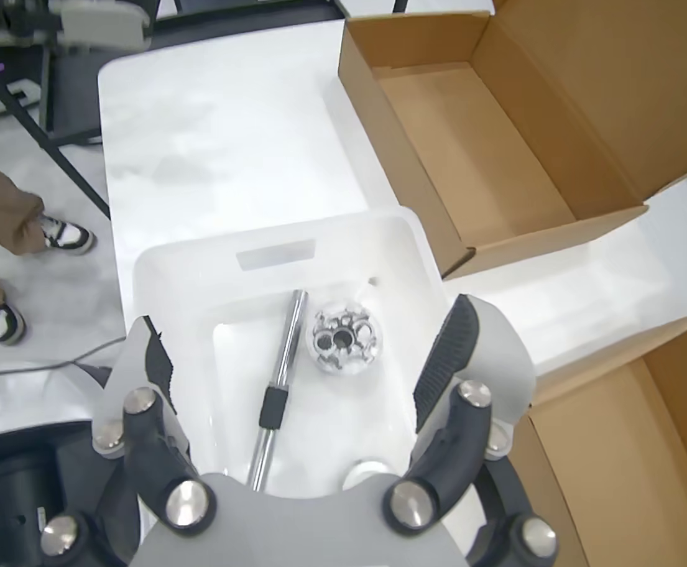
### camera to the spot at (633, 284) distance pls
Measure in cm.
~34.7 cm

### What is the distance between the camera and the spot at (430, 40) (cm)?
~38.4 cm

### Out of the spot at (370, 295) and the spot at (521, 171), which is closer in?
the spot at (370, 295)

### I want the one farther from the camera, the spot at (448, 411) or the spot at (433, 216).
the spot at (433, 216)

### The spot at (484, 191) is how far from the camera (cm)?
~35.7 cm

